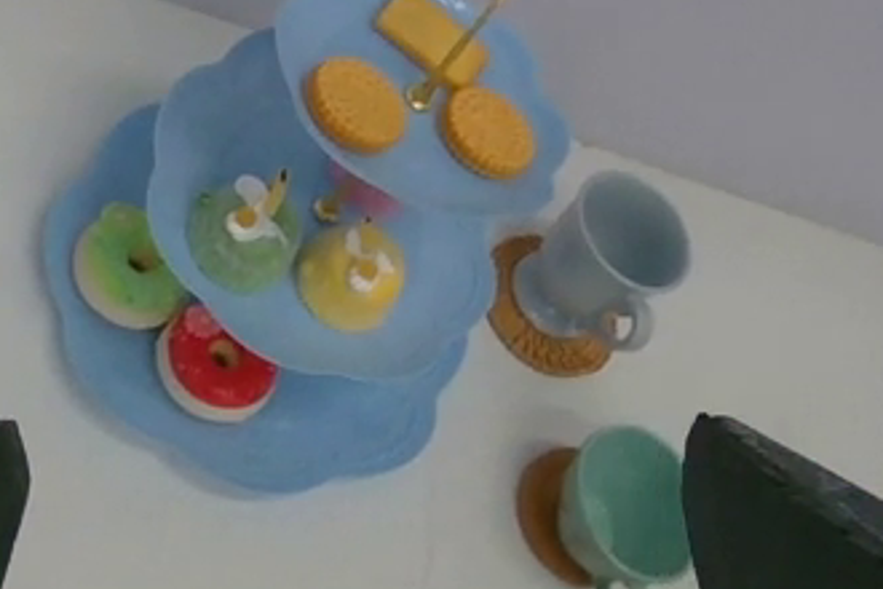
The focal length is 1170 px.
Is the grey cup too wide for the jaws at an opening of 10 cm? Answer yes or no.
no
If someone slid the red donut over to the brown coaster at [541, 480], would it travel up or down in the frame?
down
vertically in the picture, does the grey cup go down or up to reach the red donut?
down
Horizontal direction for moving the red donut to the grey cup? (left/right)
right
